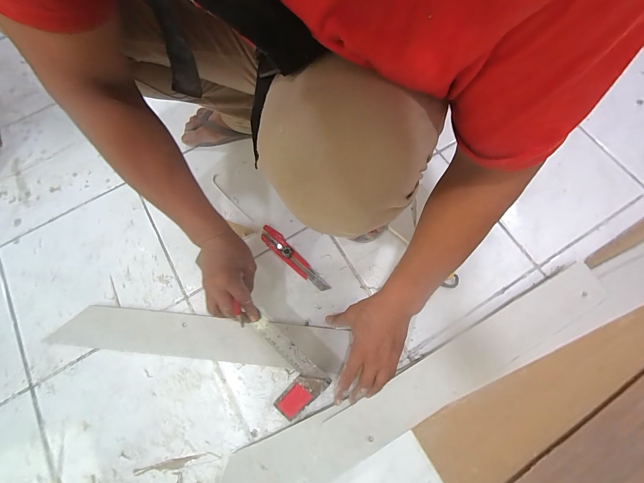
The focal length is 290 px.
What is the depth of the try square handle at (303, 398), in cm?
45.1
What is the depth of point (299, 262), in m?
0.540
